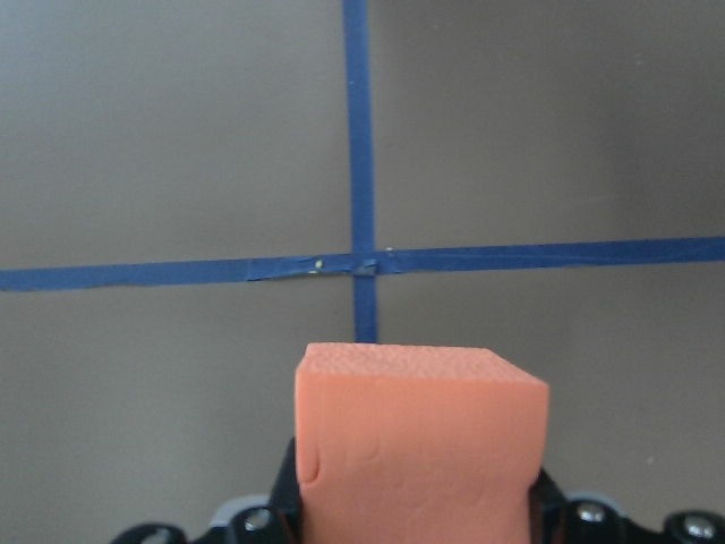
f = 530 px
1. Sideways move to line up with the orange block at <421, 439>, please. I need it in mm. Leave out the unit. Positive means left.
-1
2. As the gripper's camera sees it, which way, up or down, to aim at the orange block at <421, 439>?
up
